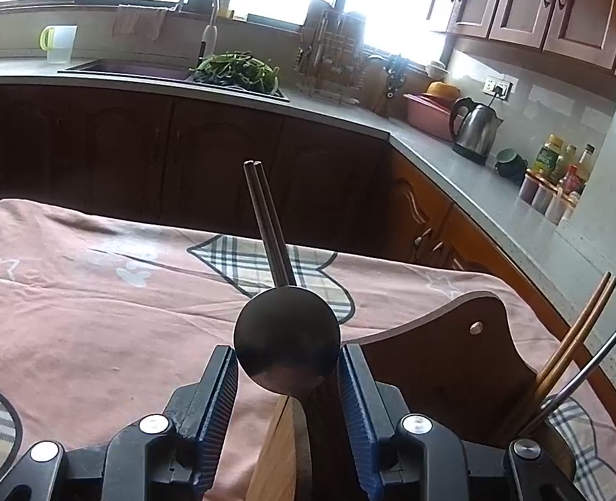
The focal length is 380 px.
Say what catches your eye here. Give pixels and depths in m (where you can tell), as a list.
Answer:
- dark round-bowled metal spoon [286,340]: 0.115 m
- wooden slotted utensil block [277,494]

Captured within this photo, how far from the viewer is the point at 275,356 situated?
0.12 meters

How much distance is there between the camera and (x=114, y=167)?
1129 mm

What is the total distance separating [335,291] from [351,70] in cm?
130.4

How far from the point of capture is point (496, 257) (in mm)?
707

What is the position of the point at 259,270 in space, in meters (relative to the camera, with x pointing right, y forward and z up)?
(-0.056, 0.436, -0.023)

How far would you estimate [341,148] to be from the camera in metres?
1.24

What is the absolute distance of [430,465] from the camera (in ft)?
0.21

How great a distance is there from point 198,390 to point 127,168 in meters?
1.24

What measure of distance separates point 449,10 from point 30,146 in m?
1.76

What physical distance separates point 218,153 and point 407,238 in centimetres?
65.5

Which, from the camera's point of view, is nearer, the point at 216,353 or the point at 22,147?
the point at 216,353

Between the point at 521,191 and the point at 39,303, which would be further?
the point at 521,191

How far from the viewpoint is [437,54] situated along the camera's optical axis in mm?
1789

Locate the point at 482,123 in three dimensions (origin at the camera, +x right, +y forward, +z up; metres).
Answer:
(0.675, 1.279, 0.486)

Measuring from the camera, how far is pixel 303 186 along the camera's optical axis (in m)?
1.29

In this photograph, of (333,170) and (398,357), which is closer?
(398,357)

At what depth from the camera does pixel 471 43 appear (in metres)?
1.55
